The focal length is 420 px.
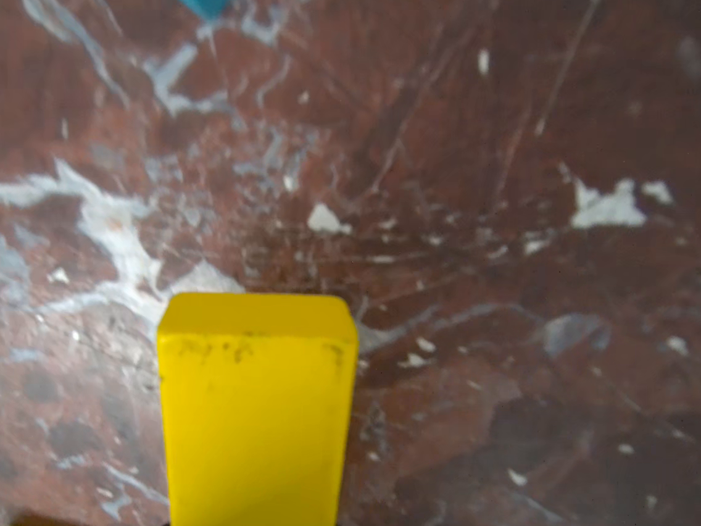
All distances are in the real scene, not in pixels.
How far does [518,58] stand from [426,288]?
0.040 meters

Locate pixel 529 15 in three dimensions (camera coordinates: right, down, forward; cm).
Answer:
(2.8, -3.8, 8.3)

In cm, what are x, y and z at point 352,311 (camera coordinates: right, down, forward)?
(-0.1, 1.0, 9.0)

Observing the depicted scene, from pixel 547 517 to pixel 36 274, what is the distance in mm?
127

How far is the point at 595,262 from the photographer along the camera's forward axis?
9.2 cm

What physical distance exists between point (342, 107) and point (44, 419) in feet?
0.323

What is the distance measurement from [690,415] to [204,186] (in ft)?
0.347

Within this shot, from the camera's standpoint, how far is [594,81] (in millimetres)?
86

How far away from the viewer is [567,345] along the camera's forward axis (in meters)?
0.095

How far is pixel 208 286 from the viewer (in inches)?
3.38

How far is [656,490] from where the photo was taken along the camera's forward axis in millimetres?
103

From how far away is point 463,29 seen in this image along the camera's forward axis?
0.082 m

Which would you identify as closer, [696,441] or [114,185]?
[114,185]

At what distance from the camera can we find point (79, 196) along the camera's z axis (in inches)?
3.14

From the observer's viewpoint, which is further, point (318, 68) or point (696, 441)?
point (696, 441)

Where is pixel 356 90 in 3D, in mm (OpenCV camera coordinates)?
(0, -29, 82)

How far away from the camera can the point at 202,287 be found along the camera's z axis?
0.086 meters

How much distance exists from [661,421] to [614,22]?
2.78 inches

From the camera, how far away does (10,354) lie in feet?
0.277
